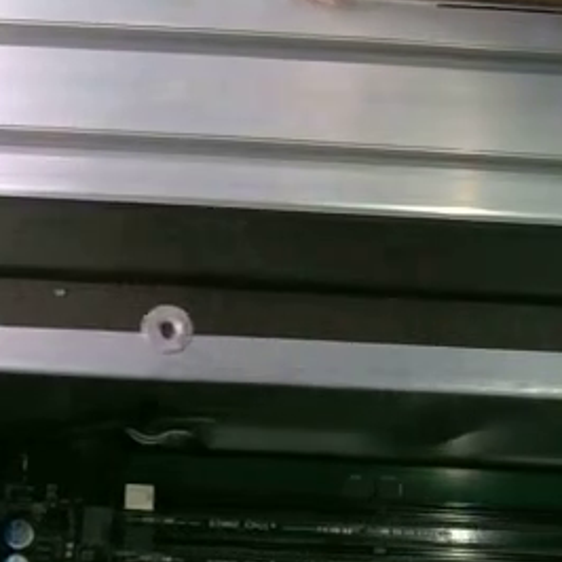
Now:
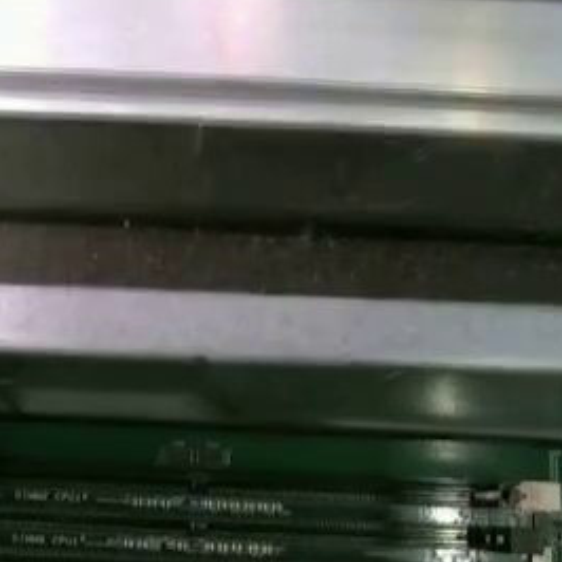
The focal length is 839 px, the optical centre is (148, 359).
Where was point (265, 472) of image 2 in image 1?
[434, 502]
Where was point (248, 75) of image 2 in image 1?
[387, 142]
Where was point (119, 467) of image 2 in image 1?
[302, 498]
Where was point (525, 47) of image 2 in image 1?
out of view
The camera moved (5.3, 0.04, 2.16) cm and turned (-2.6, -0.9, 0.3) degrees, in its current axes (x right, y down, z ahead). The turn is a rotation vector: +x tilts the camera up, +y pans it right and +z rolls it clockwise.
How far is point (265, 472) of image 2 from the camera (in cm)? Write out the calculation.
Same point in image 1: (434, 502)
Lens distortion: small
Without the rotation = (434, 502) rotated by (2.6, 0.9, -0.3) degrees = (447, 462)
Disparity in x = 447 - 265 = 182 px
Pixels from centre = 447 - 148 = 299 px
Depth = (focal length * move right - pixels from centre * move ahead) / disparity = (839 * 5.3 - 299 * 2.16) / 182 = (4446.7 - 645.84) / 182 = 3800.86 / 182 = 20.9 cm
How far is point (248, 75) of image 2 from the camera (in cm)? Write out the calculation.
Same point in image 1: (387, 142)
Lens distortion: small
Without the rotation = (387, 142) rotated by (2.6, 0.9, -0.3) degrees = (403, 98)
Disparity in x = 403 - 248 = 155 px
Pixels from centre = 403 - 148 = 255 px
Depth = (focal length * move right - pixels from centre * move ahead) / disparity = (839 * 5.3 - 255 * 2.16) / 155 = (4446.7 - 550.8) / 155 = 3895.9 / 155 = 25.1 cm
